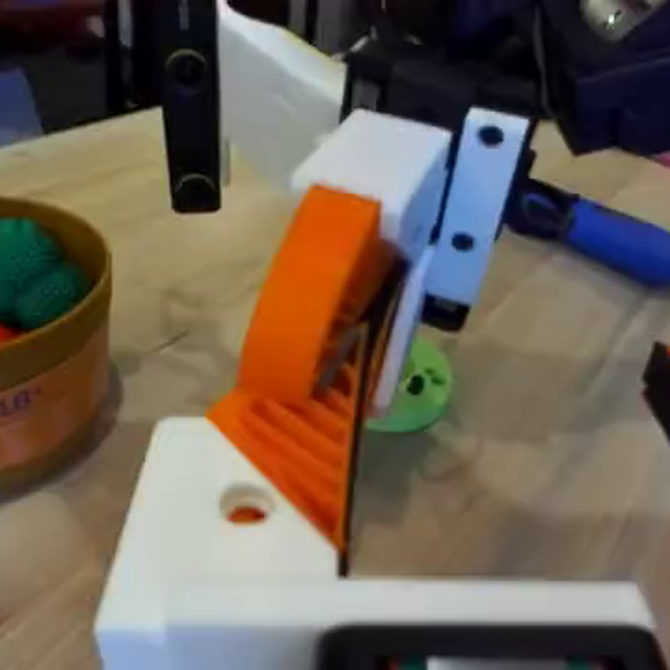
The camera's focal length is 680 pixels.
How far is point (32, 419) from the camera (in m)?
0.301
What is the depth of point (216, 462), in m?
0.113
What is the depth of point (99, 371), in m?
0.332
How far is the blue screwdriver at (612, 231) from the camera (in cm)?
56.5
